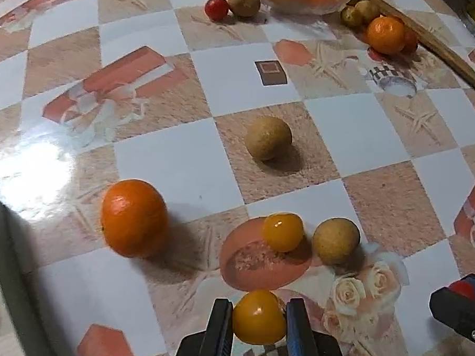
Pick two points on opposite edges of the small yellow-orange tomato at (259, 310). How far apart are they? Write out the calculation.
Actual size ≈ 2.2 cm
Edge pixels: (259, 289), (259, 345)
Size in the image = 345 − 289 = 56 px
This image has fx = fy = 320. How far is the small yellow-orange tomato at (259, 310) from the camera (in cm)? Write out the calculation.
Depth = focal length × actual size ÷ size in the image = 320 × 2.2 ÷ 56 = 12.6 cm
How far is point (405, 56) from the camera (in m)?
0.264
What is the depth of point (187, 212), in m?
0.179
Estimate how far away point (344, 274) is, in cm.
18.5
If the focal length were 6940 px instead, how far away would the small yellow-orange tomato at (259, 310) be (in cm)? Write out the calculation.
Depth = focal length × actual size ÷ size in the image = 6940 × 2.2 ÷ 56 = 272.6 cm
